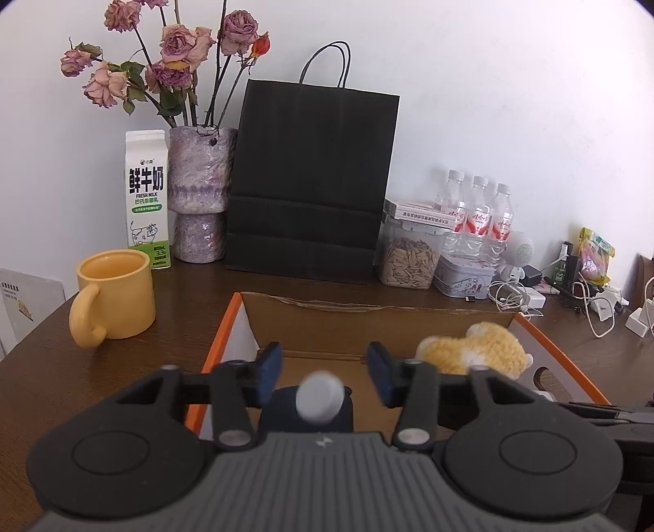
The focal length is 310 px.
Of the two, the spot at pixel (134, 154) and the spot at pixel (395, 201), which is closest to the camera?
The spot at pixel (134, 154)
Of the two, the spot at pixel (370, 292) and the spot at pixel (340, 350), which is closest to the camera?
The spot at pixel (340, 350)
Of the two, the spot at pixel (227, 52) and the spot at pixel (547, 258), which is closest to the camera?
The spot at pixel (227, 52)
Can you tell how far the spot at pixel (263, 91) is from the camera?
About 41.7 centimetres
